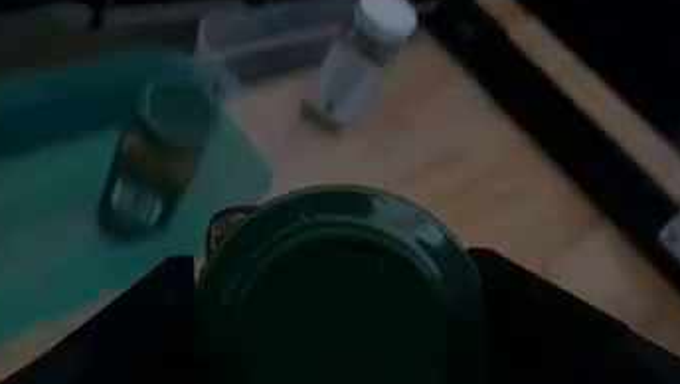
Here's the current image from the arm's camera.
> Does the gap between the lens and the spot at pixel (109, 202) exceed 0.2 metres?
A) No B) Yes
B) Yes
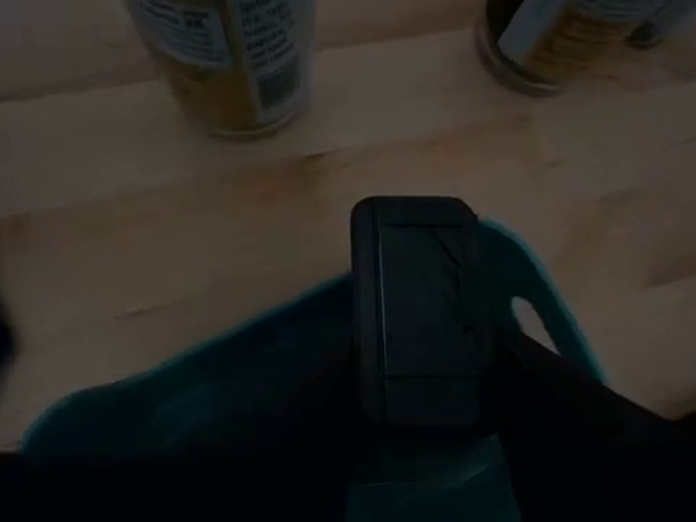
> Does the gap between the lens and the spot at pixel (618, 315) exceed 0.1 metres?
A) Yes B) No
A) Yes
